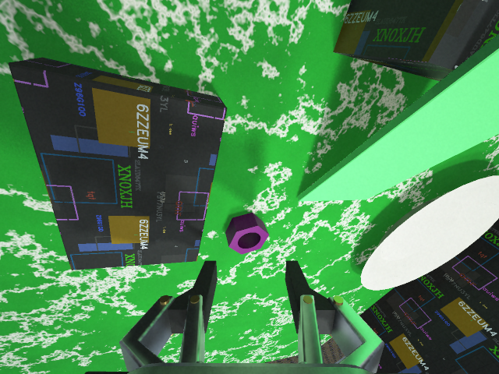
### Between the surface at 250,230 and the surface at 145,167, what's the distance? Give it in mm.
97

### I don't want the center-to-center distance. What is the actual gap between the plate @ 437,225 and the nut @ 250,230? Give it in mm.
147

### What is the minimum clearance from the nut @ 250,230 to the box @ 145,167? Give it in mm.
27

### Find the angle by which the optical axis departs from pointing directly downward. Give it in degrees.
39

